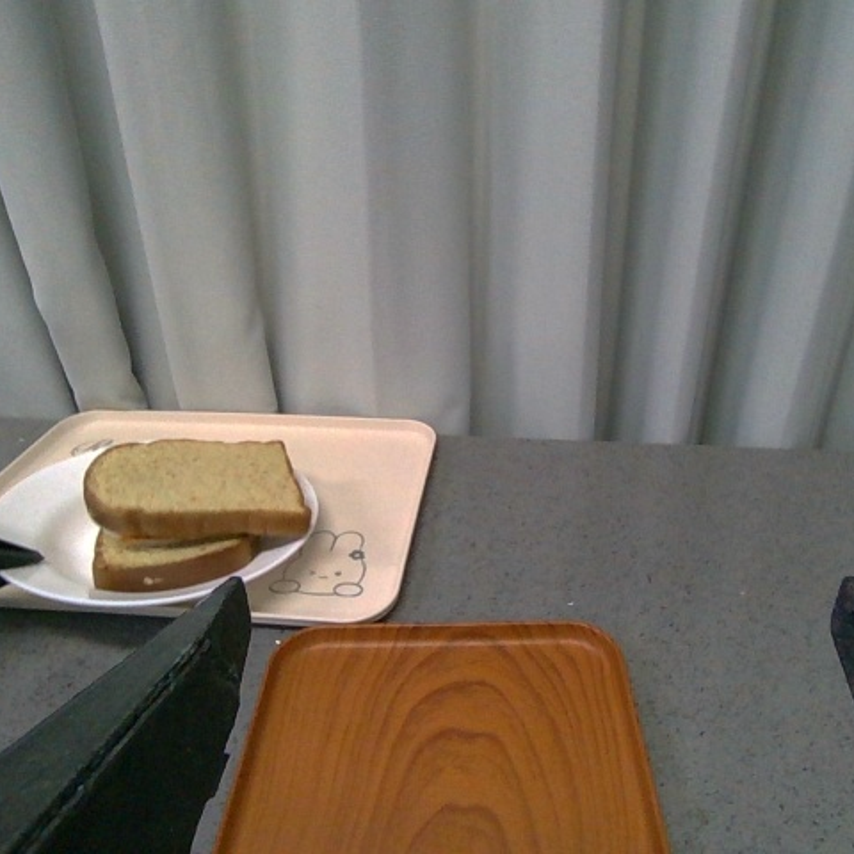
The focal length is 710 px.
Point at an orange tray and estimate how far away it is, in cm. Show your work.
Pixel: (481, 739)
Opposite edges: (248, 738), (641, 738)
Span in the image = 641 − 248 = 393 px
Actual span ≈ 22.0 cm
Distance from the camera = focal length × actual span / span in the image = 710 × 22.0 / 393 = 39.7 cm
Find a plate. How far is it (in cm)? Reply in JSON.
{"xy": [38, 515], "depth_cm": 55.7}
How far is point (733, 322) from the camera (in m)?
0.651
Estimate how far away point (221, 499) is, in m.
0.480
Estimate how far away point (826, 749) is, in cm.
39.3
